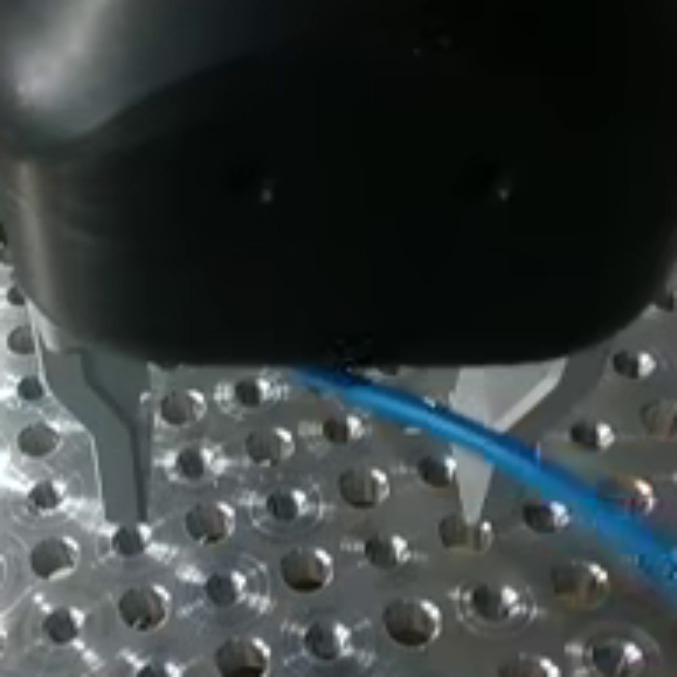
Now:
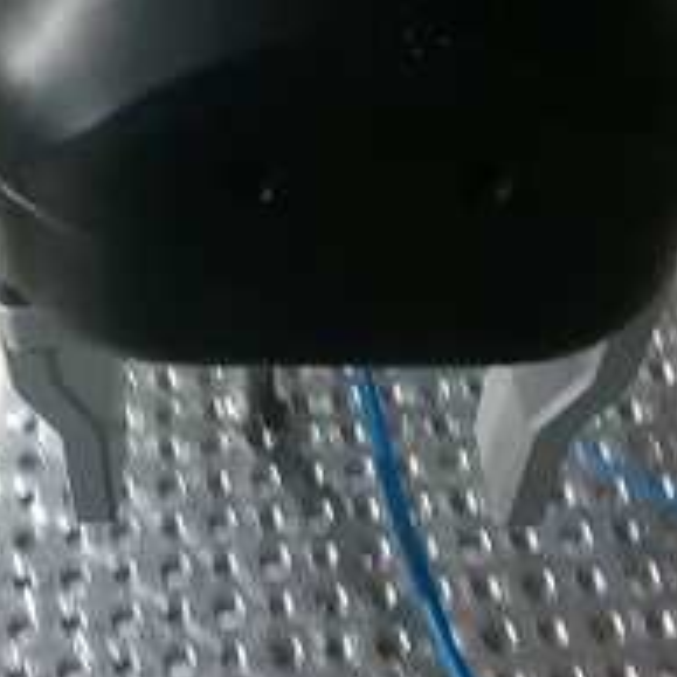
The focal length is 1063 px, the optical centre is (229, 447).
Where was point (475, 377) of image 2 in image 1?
hidden
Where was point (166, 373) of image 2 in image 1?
hidden
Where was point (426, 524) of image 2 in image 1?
hidden
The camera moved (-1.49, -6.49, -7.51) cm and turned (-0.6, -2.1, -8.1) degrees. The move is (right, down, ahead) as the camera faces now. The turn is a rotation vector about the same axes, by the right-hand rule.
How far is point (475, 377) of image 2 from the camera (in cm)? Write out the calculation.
Same point in image 1: hidden, so can't triangulate
Depth: about 34.0 cm
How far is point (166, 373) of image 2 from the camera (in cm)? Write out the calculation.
Same point in image 1: hidden, so can't triangulate
Depth: about 34.7 cm
